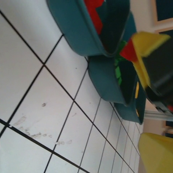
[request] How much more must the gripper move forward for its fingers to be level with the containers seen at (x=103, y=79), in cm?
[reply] 21.0 cm
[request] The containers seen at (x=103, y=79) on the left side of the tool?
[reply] no
